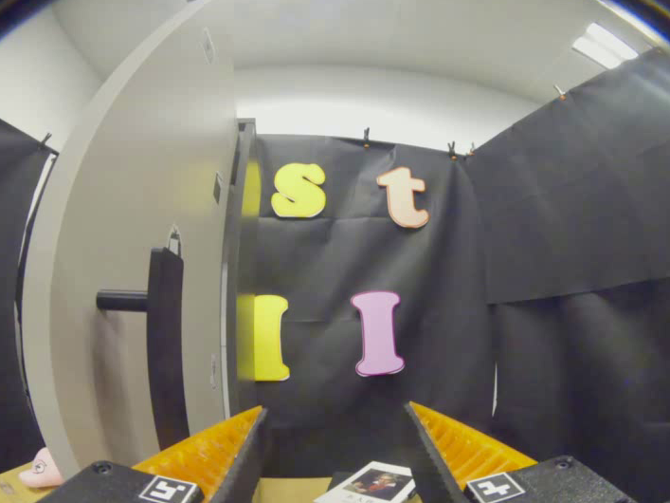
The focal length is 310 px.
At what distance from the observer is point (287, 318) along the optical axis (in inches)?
37.83

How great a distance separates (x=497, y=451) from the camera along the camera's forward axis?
0.252 ft

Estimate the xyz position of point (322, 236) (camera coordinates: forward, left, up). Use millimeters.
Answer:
(1066, 43, 60)

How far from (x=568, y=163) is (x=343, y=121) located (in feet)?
3.203

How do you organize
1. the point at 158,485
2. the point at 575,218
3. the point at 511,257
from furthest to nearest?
1. the point at 511,257
2. the point at 575,218
3. the point at 158,485

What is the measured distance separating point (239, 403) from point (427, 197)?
1.058 metres

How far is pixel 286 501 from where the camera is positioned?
0.596 m

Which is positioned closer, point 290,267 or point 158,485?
point 158,485

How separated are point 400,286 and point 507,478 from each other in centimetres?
96.6

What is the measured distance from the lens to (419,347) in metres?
0.945

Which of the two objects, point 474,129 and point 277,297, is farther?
point 474,129

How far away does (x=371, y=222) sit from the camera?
1.090 m

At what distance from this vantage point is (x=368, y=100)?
4.479ft

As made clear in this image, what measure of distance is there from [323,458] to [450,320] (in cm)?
71.4

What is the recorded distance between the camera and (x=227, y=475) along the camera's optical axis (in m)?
0.072

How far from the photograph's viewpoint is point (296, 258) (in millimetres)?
1025

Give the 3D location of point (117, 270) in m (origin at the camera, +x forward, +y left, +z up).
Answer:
(0.158, 0.140, -0.008)

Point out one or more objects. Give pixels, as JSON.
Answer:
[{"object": "pink plush toy", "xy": [41, 470]}]
